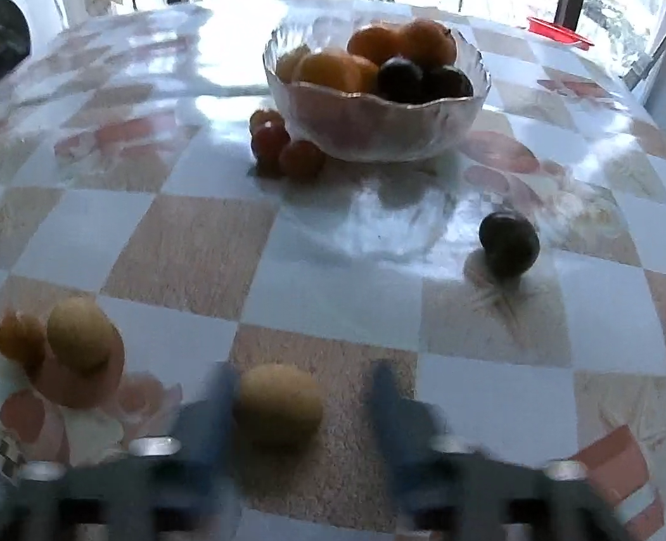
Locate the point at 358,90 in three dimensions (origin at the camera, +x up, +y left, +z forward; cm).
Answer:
(8.7, -1.3, 17.5)

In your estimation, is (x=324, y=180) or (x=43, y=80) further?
(x=43, y=80)

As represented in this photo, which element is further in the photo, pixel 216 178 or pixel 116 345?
pixel 216 178

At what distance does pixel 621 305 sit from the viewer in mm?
151

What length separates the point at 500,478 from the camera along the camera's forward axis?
6.9 centimetres

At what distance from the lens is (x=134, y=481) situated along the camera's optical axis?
0.064m

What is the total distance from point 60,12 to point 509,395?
7.178 ft

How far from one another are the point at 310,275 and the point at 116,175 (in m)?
0.133

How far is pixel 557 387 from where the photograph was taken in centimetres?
12.8

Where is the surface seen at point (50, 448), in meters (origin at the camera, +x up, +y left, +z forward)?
(-0.066, 0.103, 0.104)

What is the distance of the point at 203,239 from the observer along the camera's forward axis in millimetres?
166

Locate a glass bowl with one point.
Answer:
(374, 120)

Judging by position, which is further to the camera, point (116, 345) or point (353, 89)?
point (353, 89)

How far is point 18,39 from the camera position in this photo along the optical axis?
940 mm

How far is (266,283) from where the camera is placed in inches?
6.01

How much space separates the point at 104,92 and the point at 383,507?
34.5 centimetres

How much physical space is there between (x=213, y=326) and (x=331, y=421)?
56mm

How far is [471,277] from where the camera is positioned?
0.158 metres
